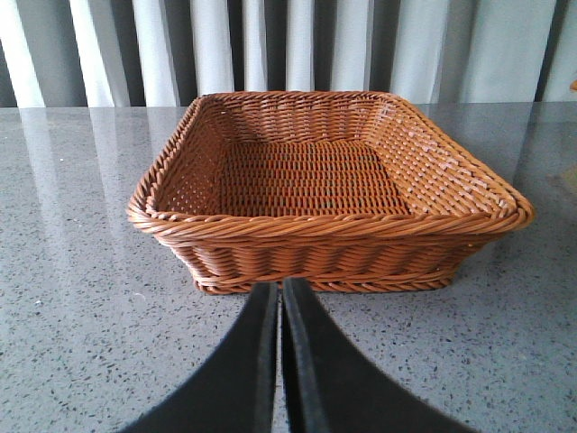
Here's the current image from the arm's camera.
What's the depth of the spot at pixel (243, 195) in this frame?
About 0.416 m from the camera.

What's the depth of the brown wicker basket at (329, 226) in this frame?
About 0.244 m from the camera.

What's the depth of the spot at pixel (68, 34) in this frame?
About 0.713 m from the camera.

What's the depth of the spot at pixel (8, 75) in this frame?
About 0.725 m from the camera.

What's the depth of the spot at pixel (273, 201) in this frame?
About 0.403 m from the camera.

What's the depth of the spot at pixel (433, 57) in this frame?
About 0.739 m from the camera.

